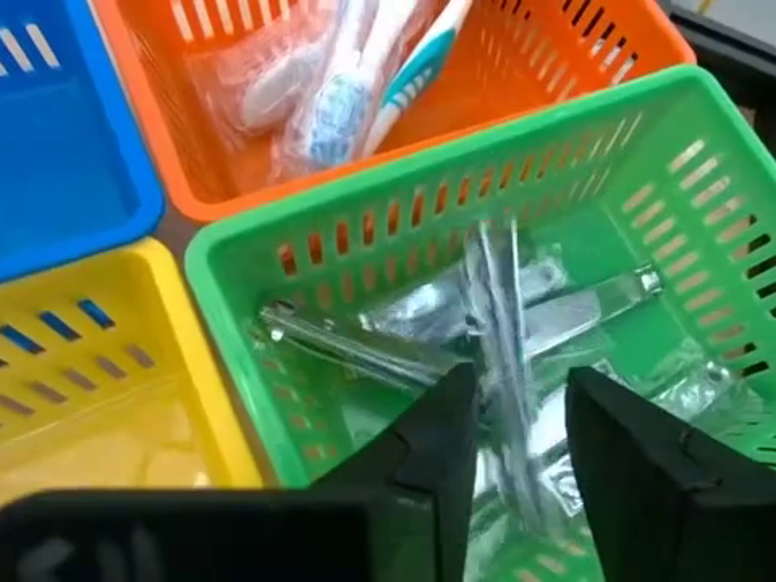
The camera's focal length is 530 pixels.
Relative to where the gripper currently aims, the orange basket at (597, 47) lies 0.033 m to the right and 0.072 m up.
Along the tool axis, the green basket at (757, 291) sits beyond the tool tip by 0.055 m.
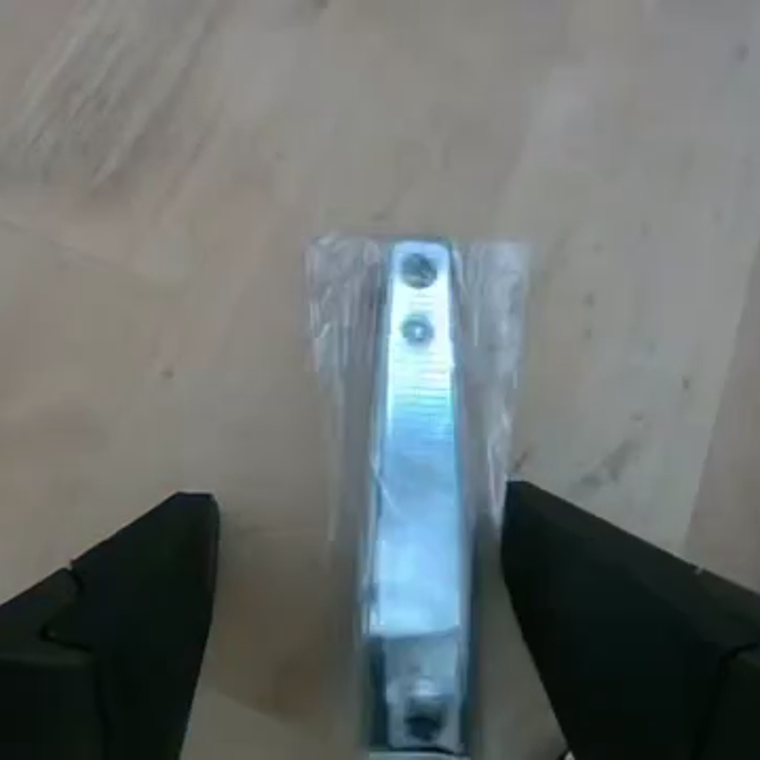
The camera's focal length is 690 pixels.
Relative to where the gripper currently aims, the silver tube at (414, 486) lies 0.007 m to the right and 0.009 m up.
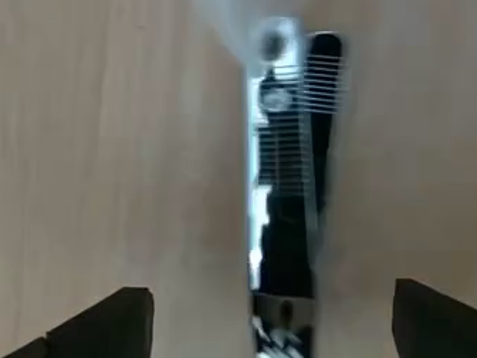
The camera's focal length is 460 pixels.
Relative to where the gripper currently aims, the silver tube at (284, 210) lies 0.004 m to the right and 0.017 m up.
